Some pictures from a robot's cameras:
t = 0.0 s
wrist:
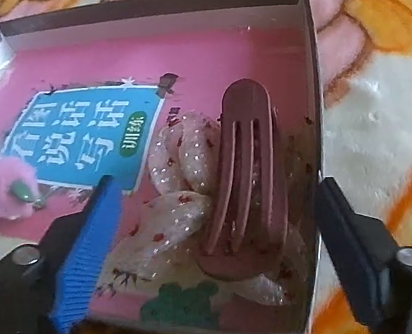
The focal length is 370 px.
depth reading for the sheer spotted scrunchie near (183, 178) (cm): 17.2
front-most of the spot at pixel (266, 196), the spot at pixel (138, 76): spot at pixel (266, 196)
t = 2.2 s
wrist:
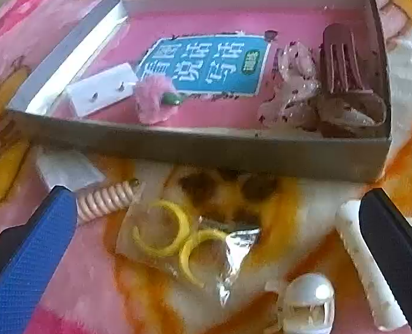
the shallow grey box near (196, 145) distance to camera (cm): 23.2
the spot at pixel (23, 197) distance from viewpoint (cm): 27.8
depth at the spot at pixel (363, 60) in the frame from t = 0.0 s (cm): 22.2
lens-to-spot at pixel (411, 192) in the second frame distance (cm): 20.6
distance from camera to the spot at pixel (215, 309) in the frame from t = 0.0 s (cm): 16.2
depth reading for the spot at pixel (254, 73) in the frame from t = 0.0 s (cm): 23.7
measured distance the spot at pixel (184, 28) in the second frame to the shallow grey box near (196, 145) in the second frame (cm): 19.7
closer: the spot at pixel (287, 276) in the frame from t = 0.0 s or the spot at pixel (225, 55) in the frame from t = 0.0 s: spot at pixel (287, 276) in the frame from t = 0.0 s
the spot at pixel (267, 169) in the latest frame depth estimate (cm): 23.7
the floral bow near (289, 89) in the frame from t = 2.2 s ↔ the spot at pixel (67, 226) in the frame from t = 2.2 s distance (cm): 17.7
